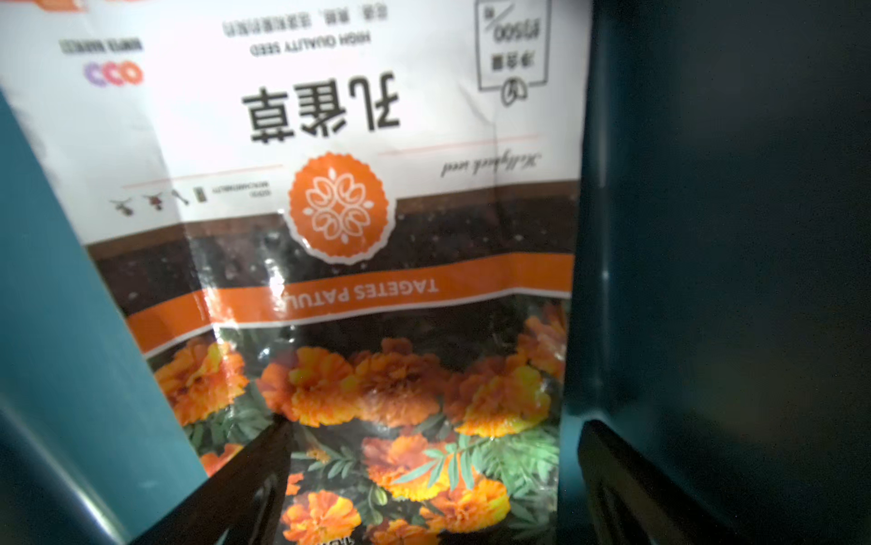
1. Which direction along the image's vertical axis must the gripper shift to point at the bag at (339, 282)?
up
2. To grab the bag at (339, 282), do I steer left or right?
left
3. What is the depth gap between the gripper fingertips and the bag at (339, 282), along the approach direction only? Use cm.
0.5 centimeters
